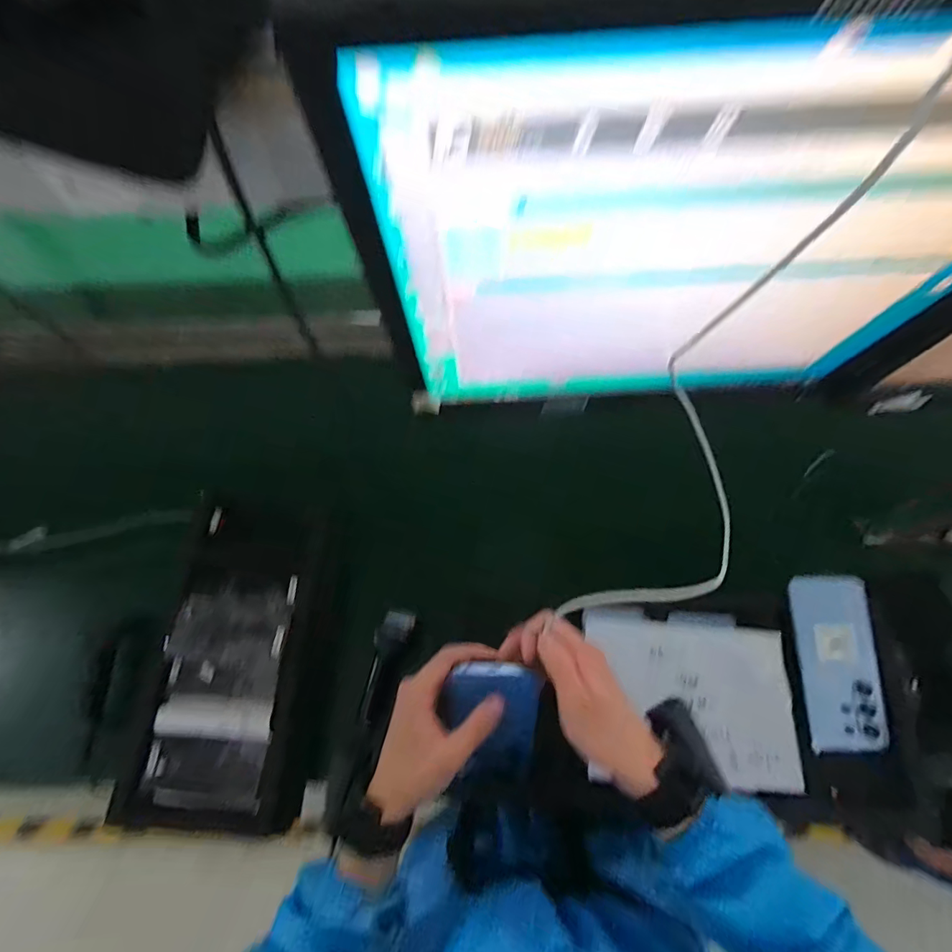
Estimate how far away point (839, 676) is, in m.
0.49
